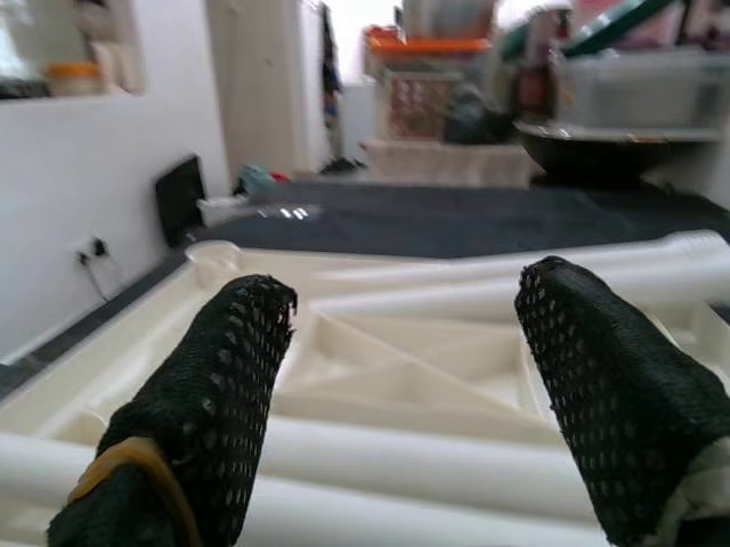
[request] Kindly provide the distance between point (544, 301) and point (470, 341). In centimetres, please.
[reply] Estimated: 24.9 centimetres.
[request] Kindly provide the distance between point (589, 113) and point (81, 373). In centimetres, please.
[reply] Estimated: 95.6 centimetres.
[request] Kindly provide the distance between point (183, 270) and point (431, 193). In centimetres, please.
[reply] Estimated: 52.7 centimetres.
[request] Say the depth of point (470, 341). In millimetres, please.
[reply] It's 330 millimetres away.
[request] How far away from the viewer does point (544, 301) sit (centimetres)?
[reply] About 8.9 centimetres.
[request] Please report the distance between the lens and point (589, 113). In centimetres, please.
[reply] 91.5 centimetres.
